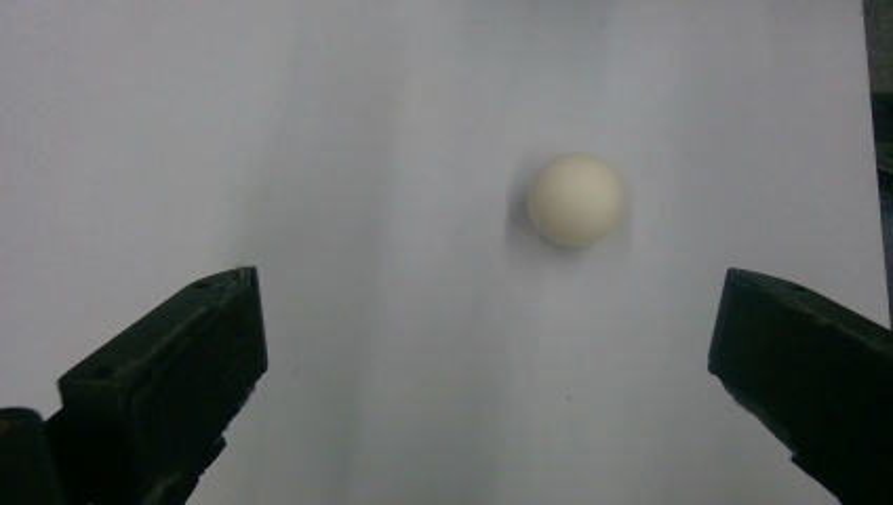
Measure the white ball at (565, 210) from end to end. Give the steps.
Physical size ≈ 3.8 cm
Endpoints: (542, 234), (609, 167)
Apparent size = √((609 - 542)² + (234 - 167)²) = 95 px
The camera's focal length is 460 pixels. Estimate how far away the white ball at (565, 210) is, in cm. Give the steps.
Depth = focal length · physical size / apparent size = 460 · 3.8 / 95 = 18.4 cm
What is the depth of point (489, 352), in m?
0.206
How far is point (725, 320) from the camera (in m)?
0.085
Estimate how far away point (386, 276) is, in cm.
22.0
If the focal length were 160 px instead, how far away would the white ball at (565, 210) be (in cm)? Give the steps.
Depth = focal length · physical size / apparent size = 160 · 3.8 / 95 = 6.4 cm
